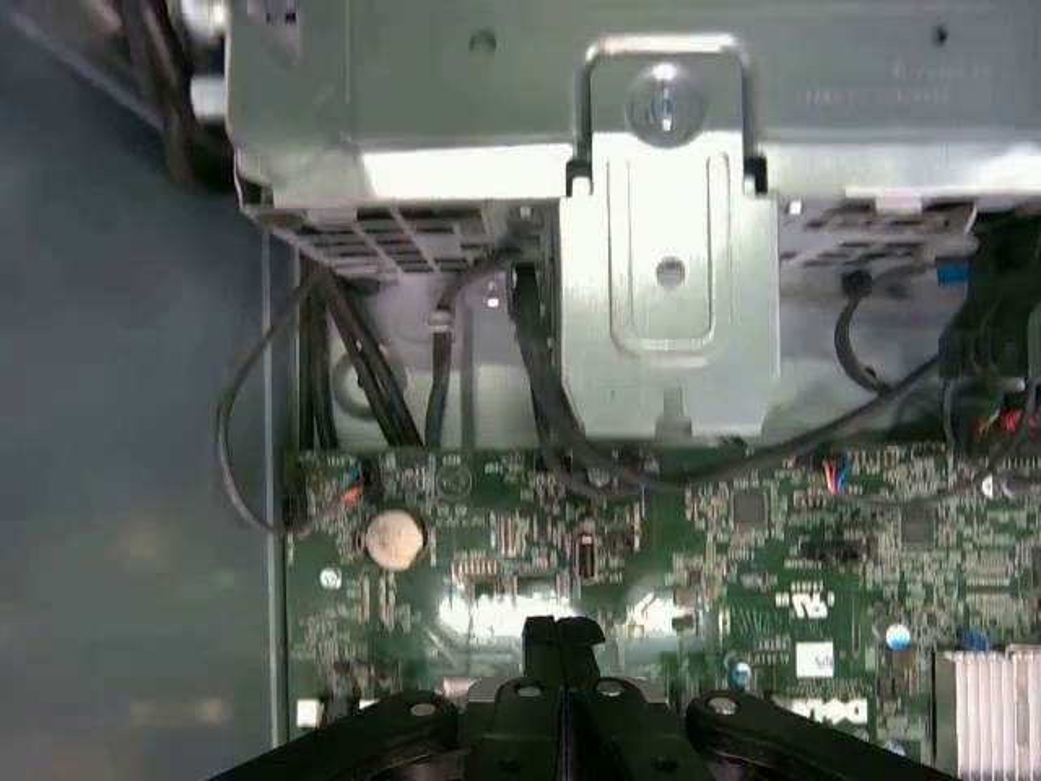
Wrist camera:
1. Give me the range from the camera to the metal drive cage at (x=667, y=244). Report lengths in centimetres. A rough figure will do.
14 centimetres
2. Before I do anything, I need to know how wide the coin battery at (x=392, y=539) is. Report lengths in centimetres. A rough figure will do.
2 centimetres
